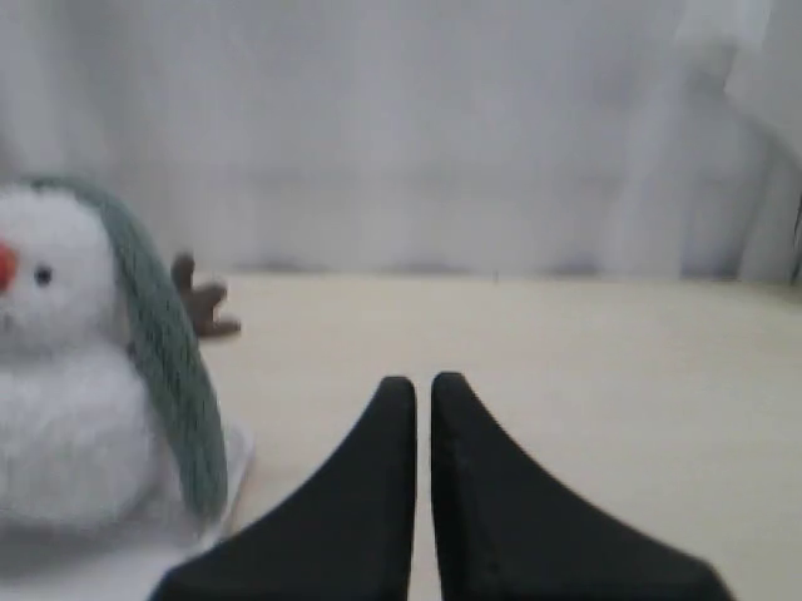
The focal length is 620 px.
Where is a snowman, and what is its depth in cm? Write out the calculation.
Pixel: (107, 395)
Edge pixels: (113, 200), (113, 522)
Size in pixels = 522 - 200 = 322 px
Actual size ~ 18.4 cm
Distance = focal length * actual size / size in pixels = 620 * 18.4 / 322 = 35.4 cm
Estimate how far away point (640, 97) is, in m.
0.678
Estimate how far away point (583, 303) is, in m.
0.700
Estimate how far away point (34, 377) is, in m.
0.331
